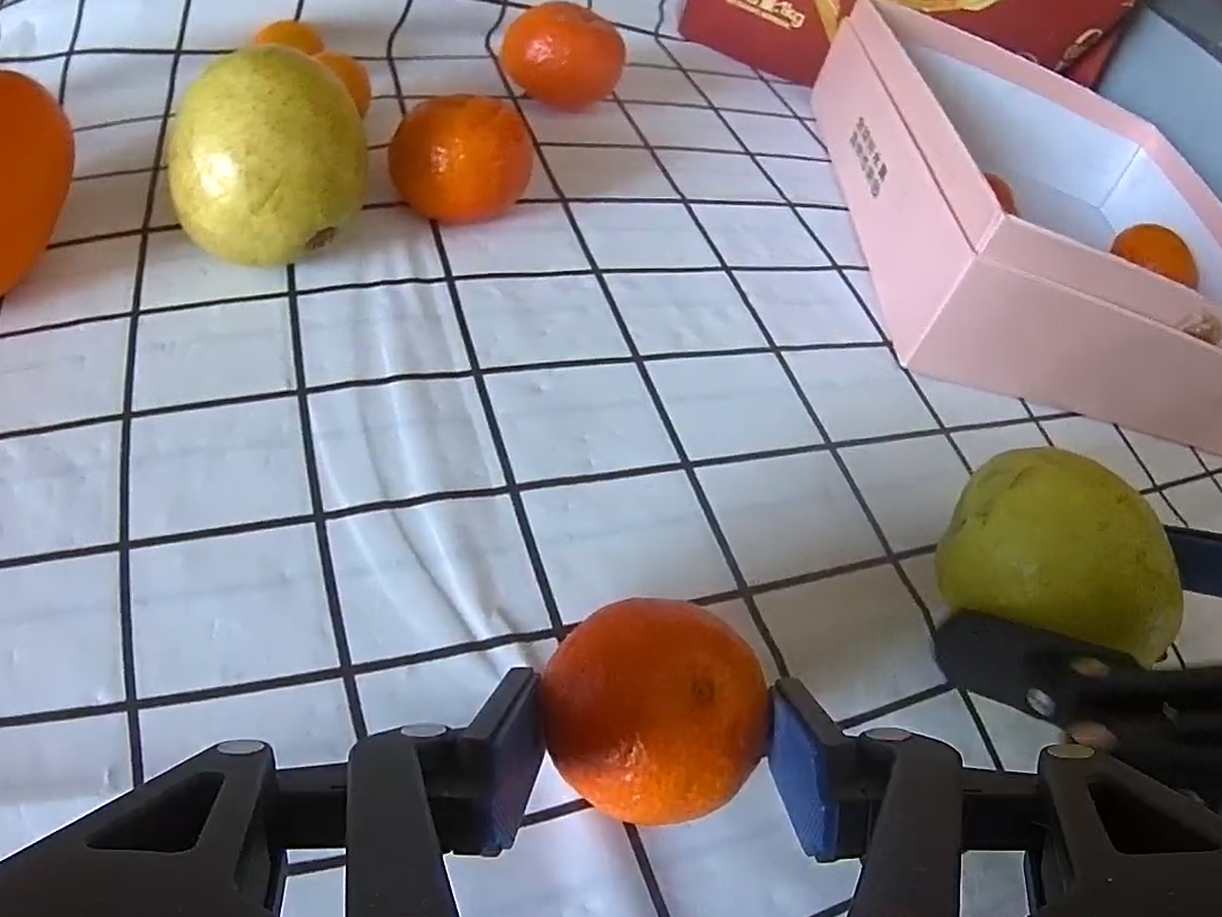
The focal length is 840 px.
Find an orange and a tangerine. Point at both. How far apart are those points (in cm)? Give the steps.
Orange: at (658, 714), depth ≈ 12.9 cm
Tangerine: at (459, 153), depth ≈ 23.3 cm
Offset across the image ≈ 14.9 cm
Depth offset = 23.3 − 12.9 = 10.4 cm
Total distance = √(offset across the image² + depth offset²) = √(14.9² + 10.4²) = 18.2 cm
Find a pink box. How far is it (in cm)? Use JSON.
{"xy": [1025, 305], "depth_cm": 24.8}
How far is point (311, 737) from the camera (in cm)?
15.4
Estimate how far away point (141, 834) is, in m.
0.071
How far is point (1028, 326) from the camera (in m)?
0.256
